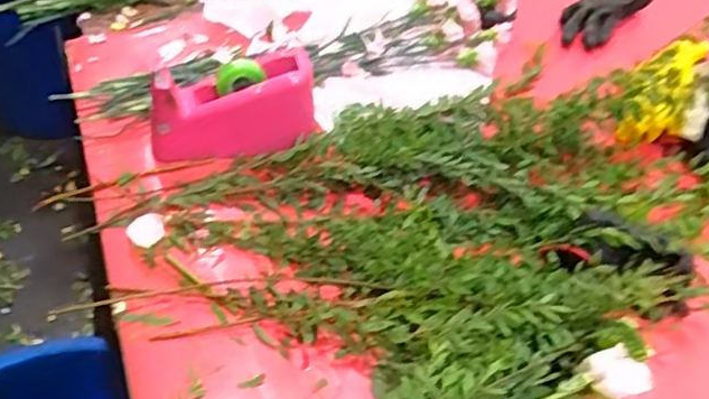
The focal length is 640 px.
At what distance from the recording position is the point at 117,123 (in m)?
0.816

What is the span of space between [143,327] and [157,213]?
149mm

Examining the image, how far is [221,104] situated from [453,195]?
295 mm

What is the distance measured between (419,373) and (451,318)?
6.7 cm

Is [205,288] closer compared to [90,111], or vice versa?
[205,288]

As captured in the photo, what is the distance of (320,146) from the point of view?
0.787m

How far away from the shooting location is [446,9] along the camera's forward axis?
1.008 meters

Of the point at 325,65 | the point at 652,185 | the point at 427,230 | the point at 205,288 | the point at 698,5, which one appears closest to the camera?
the point at 205,288

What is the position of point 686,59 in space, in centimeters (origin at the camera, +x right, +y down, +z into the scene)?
(42.5, -17.7, 90.7)

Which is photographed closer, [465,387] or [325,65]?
[465,387]

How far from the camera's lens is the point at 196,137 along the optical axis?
77.1 cm

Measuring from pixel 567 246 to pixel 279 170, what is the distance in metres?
0.328

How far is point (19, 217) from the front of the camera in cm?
162.3

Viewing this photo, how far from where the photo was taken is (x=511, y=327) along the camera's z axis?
0.566 m

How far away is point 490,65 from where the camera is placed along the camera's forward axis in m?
0.975

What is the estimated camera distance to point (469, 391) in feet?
1.750

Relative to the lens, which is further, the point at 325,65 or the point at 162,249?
the point at 325,65

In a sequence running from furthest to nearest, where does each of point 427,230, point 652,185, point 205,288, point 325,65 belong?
point 325,65 > point 652,185 > point 427,230 > point 205,288

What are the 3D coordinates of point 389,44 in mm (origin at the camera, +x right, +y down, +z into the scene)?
(47, -221, 962)

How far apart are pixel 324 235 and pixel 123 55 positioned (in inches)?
18.58

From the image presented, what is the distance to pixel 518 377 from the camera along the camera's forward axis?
557 mm

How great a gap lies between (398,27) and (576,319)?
553mm

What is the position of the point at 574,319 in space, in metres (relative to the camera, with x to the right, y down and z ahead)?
(0.189, 0.106, 0.577)
